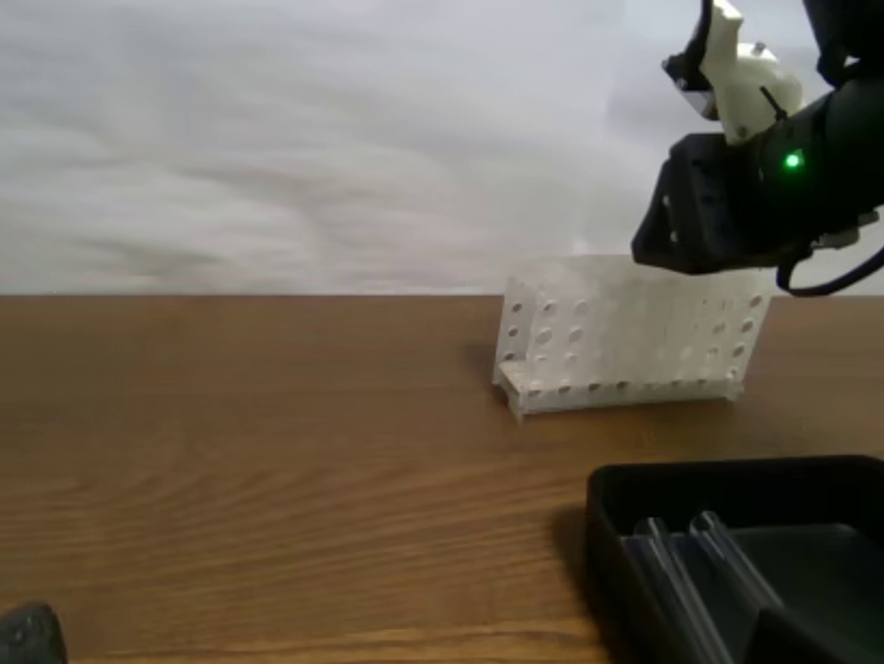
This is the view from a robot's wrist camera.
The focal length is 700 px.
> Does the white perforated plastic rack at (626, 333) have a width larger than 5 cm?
Yes
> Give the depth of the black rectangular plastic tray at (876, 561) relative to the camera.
37.0 cm
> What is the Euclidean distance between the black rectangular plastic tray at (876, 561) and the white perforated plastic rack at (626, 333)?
19.3 cm
